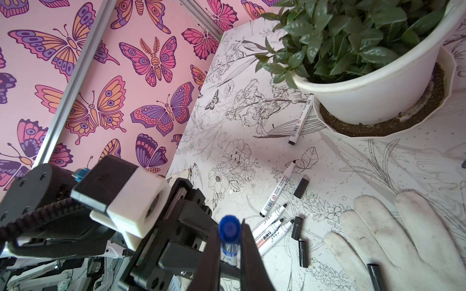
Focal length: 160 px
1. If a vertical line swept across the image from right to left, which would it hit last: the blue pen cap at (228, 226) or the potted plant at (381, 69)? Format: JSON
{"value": "the blue pen cap"}
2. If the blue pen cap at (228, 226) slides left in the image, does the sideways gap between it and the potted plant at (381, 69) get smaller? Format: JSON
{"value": "no"}
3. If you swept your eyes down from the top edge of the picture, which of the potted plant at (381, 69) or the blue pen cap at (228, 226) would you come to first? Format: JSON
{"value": "the potted plant"}
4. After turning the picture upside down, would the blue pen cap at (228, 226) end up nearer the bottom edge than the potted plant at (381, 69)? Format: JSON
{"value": "no"}
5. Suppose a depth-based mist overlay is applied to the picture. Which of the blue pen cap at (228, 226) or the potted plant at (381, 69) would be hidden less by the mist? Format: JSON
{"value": "the blue pen cap"}
